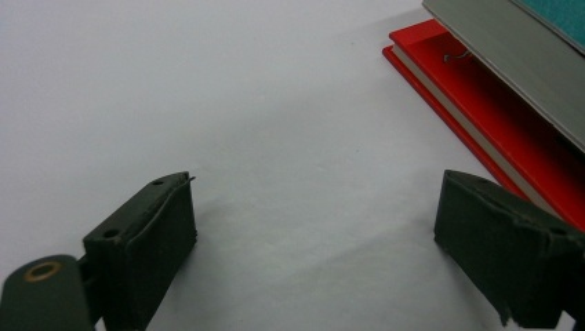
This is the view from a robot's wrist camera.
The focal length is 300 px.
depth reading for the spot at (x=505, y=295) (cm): 6.4
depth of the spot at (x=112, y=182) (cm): 11.0
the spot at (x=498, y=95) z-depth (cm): 11.5
